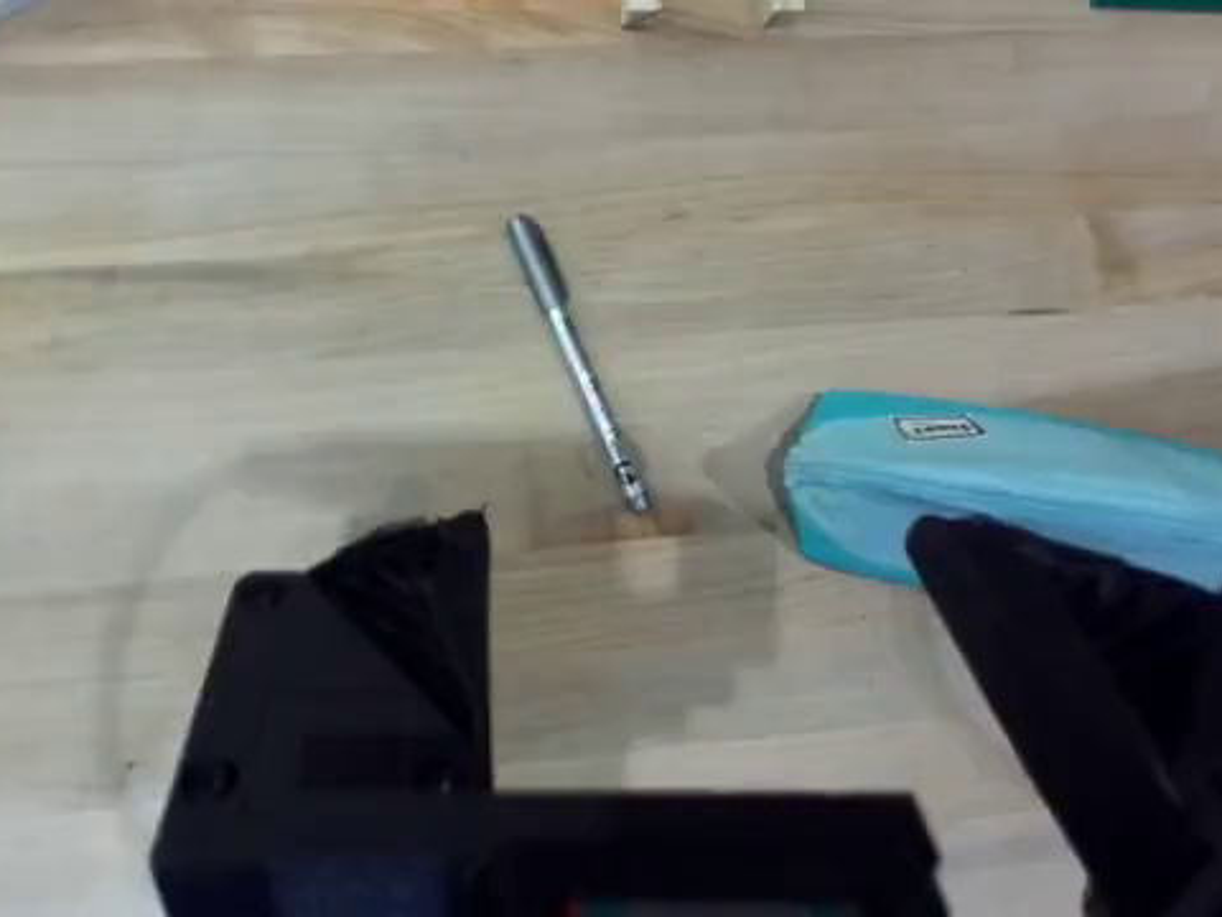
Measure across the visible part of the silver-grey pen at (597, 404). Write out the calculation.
Physical size ≈ 14.3 cm
Endpoints: (517, 215), (643, 513)
Size in the image = √((643 − 517)² + (513 − 215)²) = 324 px
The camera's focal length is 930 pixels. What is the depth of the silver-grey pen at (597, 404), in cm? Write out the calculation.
Depth = focal length × physical size ÷ size in the image = 930 × 14.3 ÷ 324 = 41.0 cm
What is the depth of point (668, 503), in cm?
41.6
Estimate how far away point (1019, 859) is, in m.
0.414
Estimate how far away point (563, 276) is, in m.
0.420
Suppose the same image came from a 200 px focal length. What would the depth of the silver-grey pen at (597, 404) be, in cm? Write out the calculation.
Depth = focal length × physical size ÷ size in the image = 200 × 14.3 ÷ 324 = 8.8 cm
